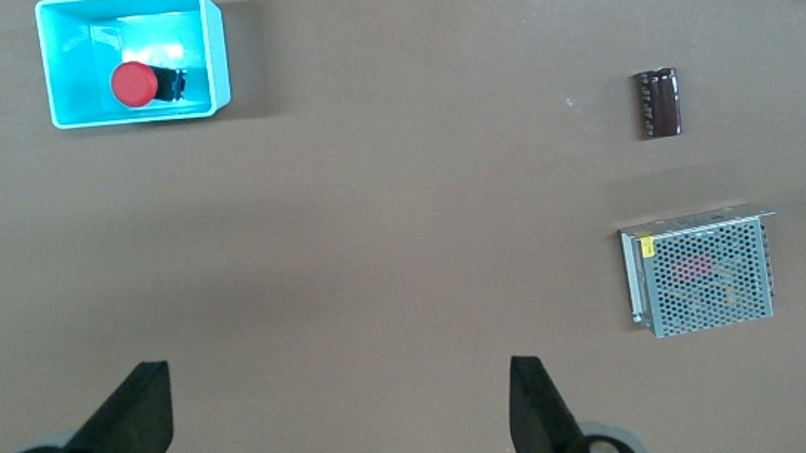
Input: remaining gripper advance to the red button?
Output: approx. 12.7 inches
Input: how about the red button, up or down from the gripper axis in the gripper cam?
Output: up
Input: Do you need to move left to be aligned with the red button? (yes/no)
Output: yes
